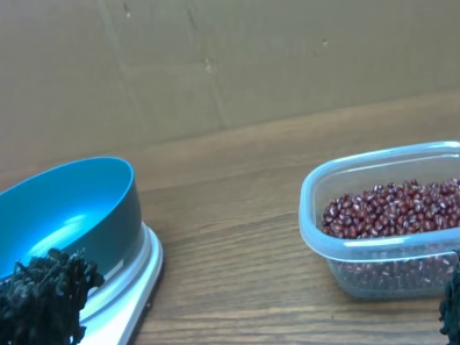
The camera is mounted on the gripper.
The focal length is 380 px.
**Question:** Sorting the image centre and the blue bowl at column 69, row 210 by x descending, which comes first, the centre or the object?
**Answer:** The centre

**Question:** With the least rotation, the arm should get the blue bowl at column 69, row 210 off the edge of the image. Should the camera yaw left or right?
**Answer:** Right

